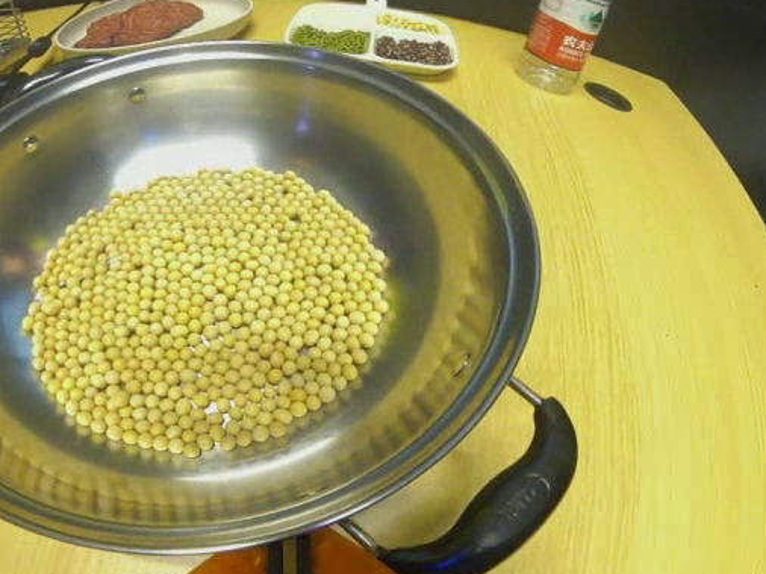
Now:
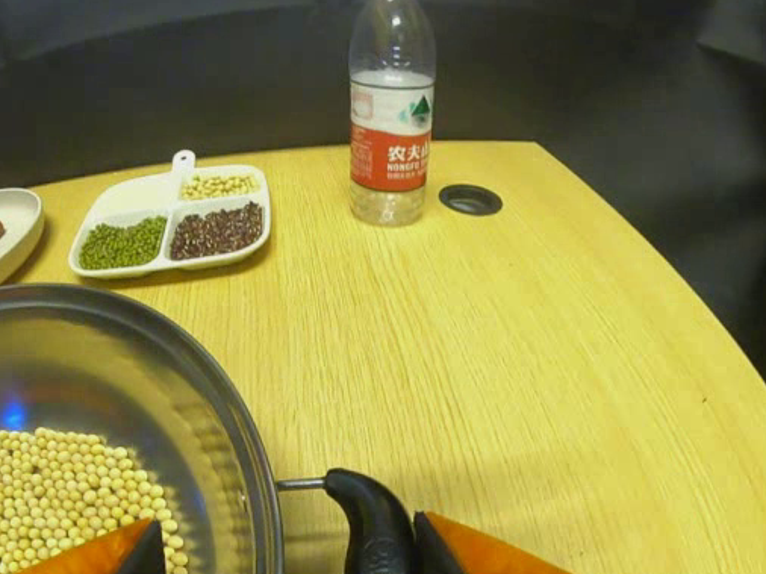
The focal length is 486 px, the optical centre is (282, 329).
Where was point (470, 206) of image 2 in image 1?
[607, 101]
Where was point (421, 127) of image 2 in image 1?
[592, 31]
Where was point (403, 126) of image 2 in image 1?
[580, 25]
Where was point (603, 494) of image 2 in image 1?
[670, 297]
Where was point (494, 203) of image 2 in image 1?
[625, 106]
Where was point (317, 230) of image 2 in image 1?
[490, 75]
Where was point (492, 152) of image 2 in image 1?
[629, 75]
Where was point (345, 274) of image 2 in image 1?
[511, 109]
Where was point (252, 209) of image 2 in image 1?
[440, 46]
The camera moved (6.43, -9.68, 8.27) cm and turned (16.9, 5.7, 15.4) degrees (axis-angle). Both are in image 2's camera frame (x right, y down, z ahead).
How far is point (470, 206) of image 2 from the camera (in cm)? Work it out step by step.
Match in image 1: (607, 101)
Lens distortion: too large to triangulate
Estimated depth ≈ 37.0 cm
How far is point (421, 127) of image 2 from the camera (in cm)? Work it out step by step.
Match in image 1: (592, 31)
Lens distortion: too large to triangulate
Estimated depth ≈ 29.8 cm
